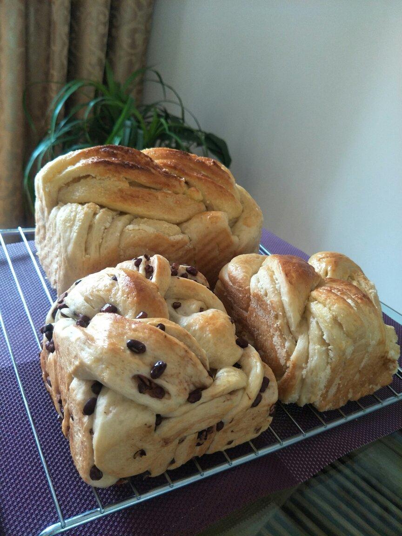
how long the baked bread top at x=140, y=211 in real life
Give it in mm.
Around 175 millimeters long.
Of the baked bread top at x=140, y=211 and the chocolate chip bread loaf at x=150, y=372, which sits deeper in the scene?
the baked bread top
